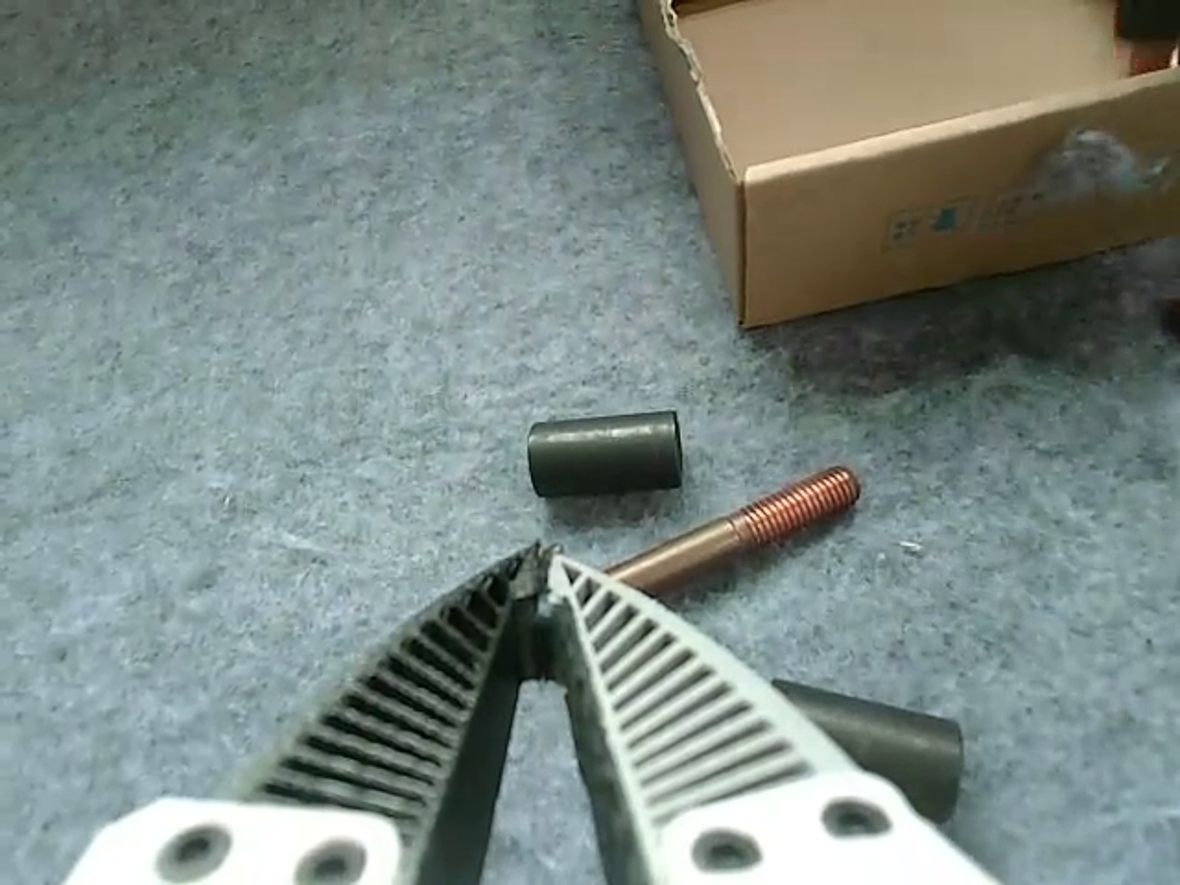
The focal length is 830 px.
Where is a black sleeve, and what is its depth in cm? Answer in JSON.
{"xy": [605, 456], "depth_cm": 18.7}
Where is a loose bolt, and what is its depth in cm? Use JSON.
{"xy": [740, 530], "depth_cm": 18.0}
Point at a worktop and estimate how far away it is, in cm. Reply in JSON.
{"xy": [279, 275], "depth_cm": 25.3}
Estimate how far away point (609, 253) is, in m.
0.23
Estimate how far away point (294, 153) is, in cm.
27.9
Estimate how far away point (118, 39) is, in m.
0.33
